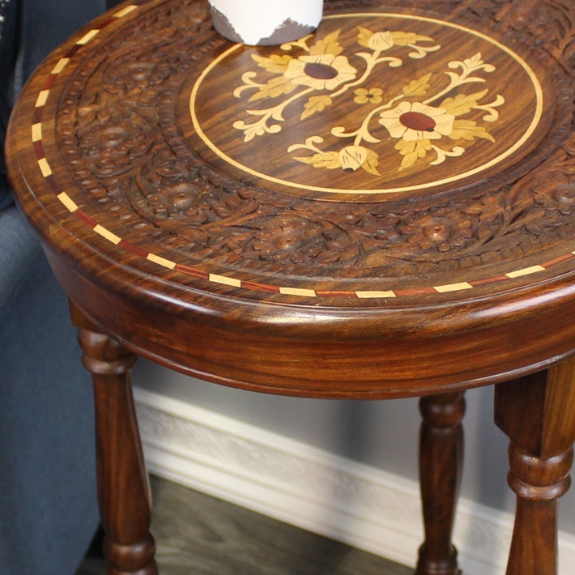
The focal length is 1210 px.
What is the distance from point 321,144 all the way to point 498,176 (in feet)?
0.44

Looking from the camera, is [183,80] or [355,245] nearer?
[355,245]

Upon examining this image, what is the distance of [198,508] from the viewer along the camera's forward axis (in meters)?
1.66

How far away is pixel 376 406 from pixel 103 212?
28.5 inches

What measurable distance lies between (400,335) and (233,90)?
318mm

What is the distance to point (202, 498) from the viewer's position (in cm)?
168

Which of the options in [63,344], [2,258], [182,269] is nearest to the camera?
[182,269]

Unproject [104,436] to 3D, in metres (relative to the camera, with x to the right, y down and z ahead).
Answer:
(-0.16, 0.13, 1.03)

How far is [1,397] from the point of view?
1184 millimetres

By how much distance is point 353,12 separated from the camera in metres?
1.05

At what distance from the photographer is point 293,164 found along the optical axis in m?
0.87

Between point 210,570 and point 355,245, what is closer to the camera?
point 355,245

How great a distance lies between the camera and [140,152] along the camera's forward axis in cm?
89

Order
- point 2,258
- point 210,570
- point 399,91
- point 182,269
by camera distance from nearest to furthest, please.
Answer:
point 182,269 → point 399,91 → point 2,258 → point 210,570

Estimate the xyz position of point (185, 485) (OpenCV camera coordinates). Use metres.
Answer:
(-0.14, 0.28, 1.70)

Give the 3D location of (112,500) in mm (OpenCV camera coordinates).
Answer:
(-153, 187, 1056)

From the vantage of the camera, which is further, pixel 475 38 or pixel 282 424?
pixel 282 424

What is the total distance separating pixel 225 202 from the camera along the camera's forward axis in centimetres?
83

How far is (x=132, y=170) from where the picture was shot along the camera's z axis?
0.87 metres

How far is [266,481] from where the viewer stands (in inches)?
64.0

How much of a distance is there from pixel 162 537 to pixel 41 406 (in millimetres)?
407

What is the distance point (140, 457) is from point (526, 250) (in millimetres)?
433

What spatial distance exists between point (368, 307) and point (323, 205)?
4.8 inches
